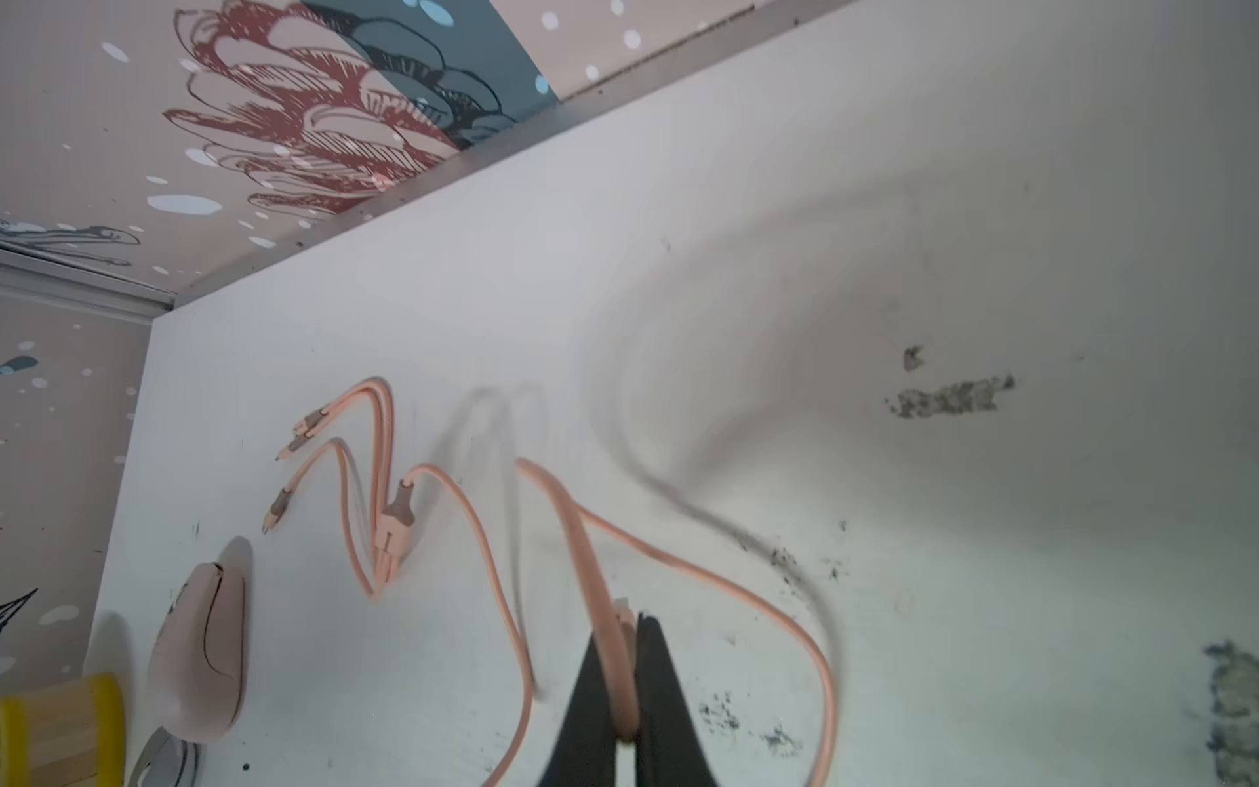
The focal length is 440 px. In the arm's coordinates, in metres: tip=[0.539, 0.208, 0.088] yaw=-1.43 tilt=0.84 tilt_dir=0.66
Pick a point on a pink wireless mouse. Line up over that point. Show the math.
Pink wireless mouse: pixel (199, 662)
Going straight down, the gripper lands at: (728, 589)
Gap right in the picture ~ -0.358 m
Gap up in the picture ~ -0.072 m
Picture right, in the arm's axes = (cos(yaw), sin(yaw)) = (cos(-1.43), sin(-1.43)) = (0.140, -0.990)
Picture up, in the arm's axes = (-sin(yaw), cos(yaw)) = (0.990, 0.140)
Move = gap right * picture right + gap up * picture up = -0.358 * (0.140, -0.990) + (-0.072) * (0.990, 0.140) = (-0.121, 0.344) m
New position = tip + move = (0.539, 0.208) + (-0.121, 0.344) = (0.418, 0.552) m
Length of the move = sqrt((-0.121)**2 + 0.344**2) = 0.365 m
Lined up already (within 0.02 m)? 0.365 >= 0.02, so no
